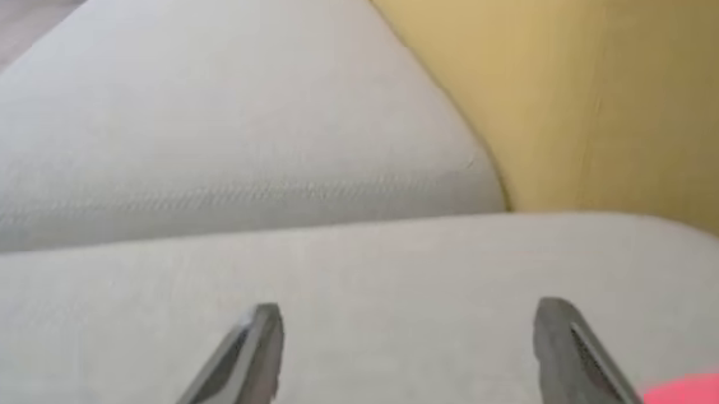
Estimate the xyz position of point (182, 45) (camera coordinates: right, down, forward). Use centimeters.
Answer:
(-21.9, -19.3, 82.7)

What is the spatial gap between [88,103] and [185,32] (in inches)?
10.62

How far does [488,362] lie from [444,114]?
42.1 centimetres

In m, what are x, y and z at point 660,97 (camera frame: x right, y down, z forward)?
(0.233, -0.081, 0.482)

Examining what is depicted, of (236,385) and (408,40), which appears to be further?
(408,40)

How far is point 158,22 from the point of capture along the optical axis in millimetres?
943

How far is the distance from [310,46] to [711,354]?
64.9 centimetres

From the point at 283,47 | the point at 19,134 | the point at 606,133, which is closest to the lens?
the point at 606,133

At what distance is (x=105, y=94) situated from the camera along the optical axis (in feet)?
2.167

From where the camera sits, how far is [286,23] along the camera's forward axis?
0.945 meters

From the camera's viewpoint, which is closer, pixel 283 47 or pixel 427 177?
pixel 427 177

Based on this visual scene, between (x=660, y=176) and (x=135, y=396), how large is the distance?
1.434ft

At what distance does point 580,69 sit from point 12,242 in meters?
0.471

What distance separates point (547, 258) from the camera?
0.360 metres

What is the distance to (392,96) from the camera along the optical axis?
26.35 inches

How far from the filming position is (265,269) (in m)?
0.347

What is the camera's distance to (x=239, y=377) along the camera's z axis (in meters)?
0.090

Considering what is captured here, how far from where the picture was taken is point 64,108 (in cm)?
63.5

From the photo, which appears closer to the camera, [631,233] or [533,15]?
[631,233]

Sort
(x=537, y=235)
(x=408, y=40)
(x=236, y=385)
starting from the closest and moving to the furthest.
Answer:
1. (x=236, y=385)
2. (x=537, y=235)
3. (x=408, y=40)

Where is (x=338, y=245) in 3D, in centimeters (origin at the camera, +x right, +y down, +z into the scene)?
(-1.2, 2.6, 37.4)

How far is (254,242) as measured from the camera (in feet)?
1.258

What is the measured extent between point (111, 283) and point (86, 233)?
20.8 cm
